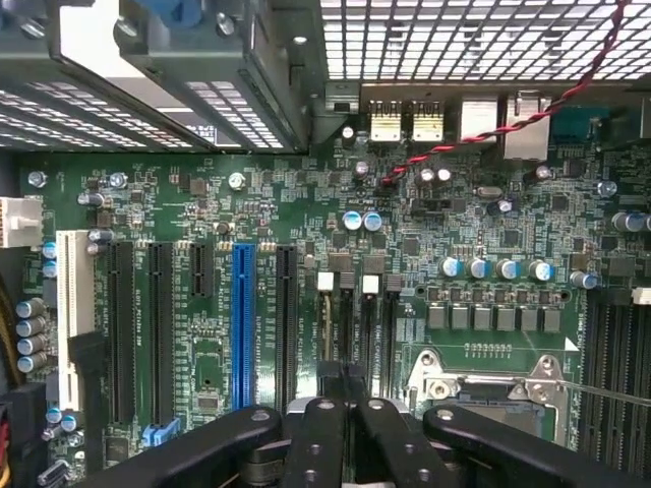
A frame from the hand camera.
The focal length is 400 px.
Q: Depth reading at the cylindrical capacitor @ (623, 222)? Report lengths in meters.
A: 0.176 m
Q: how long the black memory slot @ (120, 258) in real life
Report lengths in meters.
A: 0.087 m
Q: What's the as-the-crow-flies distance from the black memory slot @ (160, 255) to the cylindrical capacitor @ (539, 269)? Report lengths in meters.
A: 0.173 m
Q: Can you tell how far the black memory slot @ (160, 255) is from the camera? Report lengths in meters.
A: 0.187 m
